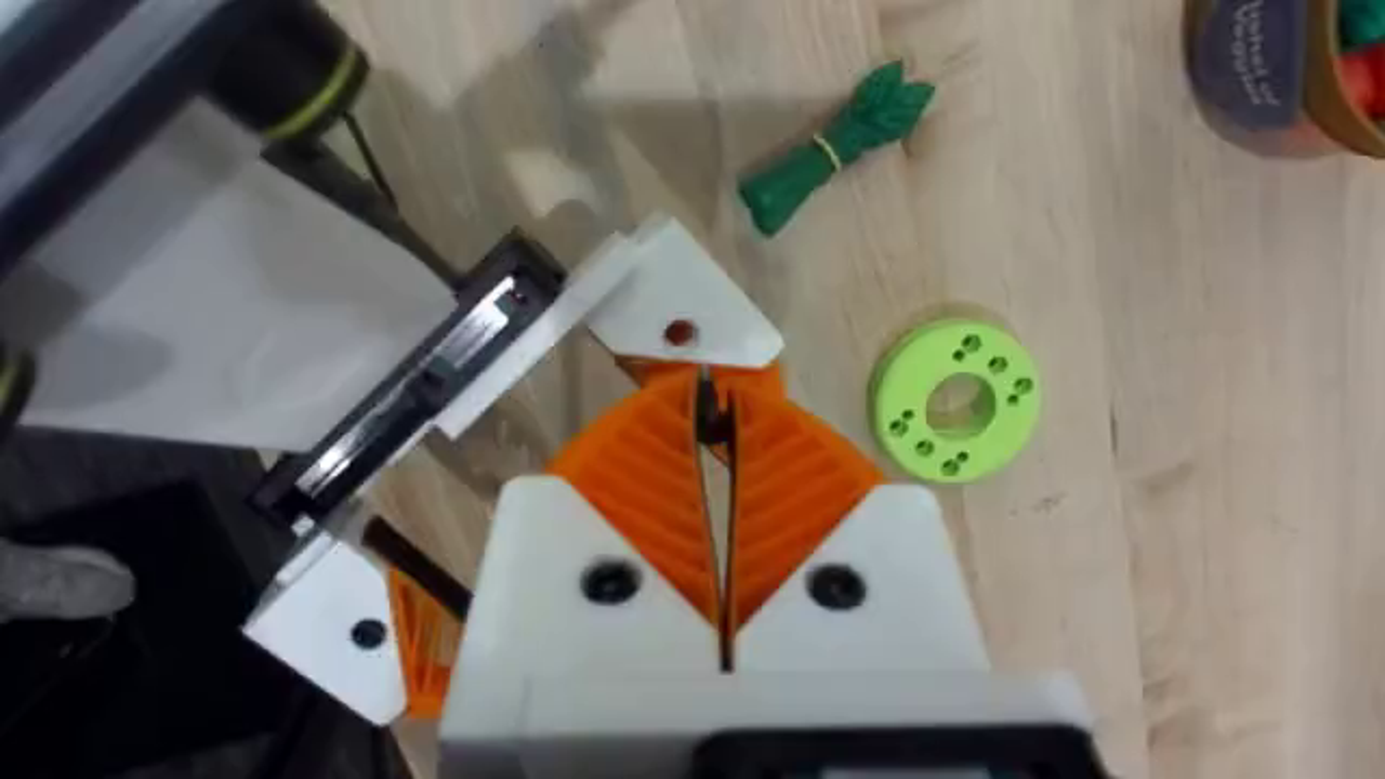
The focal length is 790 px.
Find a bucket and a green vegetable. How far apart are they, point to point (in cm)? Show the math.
Bucket: pixel (1277, 63), depth ~ 32.9 cm
Green vegetable: pixel (834, 141), depth ~ 37.2 cm
Offset in the image plane ~ 17.9 cm
Depth offset = 37.2 - 32.9 = 4.3 cm
Distance = sqrt(offset in the image plane**2 + depth offset**2) = sqrt(17.9**2 + 4.3**2) = 18.4 cm
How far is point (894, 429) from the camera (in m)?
0.428
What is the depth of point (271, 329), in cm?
16.4
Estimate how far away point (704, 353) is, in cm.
24.2
